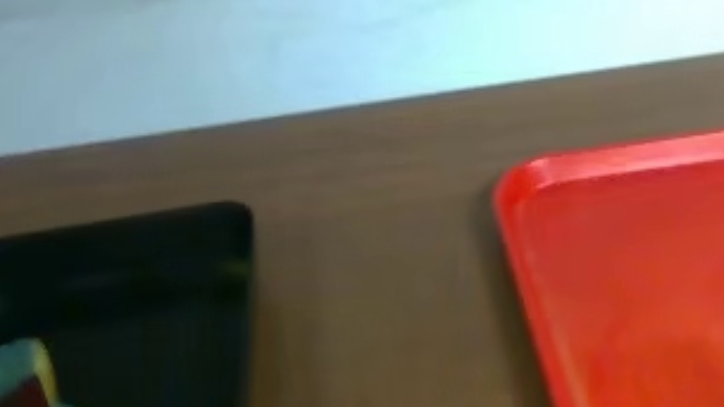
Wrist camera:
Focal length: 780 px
Give the 3D distance separating the spot at pixel (715, 405) and the spot at pixel (372, 248). No need to be exact. About 9 inches apart.
Give the depth of the spot at pixel (372, 248) relative to the camera. No need to be exact. It's about 19 inches away.
So is the spot at pixel (227, 165) further from the camera than 10 inches, would you say? yes
